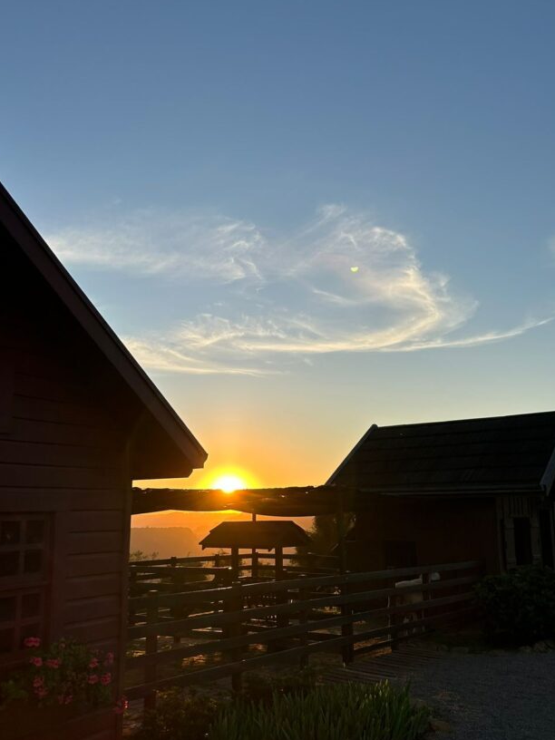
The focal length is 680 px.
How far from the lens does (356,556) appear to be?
19430 millimetres

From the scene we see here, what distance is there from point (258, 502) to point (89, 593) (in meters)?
6.46

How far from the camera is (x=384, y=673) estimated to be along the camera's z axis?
1105 cm

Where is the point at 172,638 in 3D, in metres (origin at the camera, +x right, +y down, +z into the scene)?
(-2.37, 6.09, 15.39)

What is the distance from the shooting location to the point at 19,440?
21.7 feet

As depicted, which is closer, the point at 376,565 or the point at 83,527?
the point at 83,527

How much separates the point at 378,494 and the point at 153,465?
671 cm

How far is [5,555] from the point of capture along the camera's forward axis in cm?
638

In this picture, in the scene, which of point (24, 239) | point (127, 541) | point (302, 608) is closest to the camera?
point (24, 239)

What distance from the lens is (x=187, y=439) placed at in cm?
767

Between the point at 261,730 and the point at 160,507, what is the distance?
7.49 m

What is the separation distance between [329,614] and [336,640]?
5.99 meters

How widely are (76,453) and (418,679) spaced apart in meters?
6.86

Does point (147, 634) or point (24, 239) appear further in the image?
point (147, 634)

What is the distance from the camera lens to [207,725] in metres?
6.99

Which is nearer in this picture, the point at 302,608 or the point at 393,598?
the point at 302,608

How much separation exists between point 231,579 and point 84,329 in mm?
10092

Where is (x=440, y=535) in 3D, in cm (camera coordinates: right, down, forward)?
(423, 431, 1758)

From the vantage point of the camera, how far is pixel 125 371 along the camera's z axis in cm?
705

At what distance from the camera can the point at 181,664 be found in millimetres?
12931

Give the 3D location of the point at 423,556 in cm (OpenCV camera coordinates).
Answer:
(384, 492, 1785)

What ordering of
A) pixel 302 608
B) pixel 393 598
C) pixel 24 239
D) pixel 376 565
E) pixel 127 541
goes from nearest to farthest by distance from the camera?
1. pixel 24 239
2. pixel 127 541
3. pixel 302 608
4. pixel 393 598
5. pixel 376 565

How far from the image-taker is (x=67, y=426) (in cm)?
710
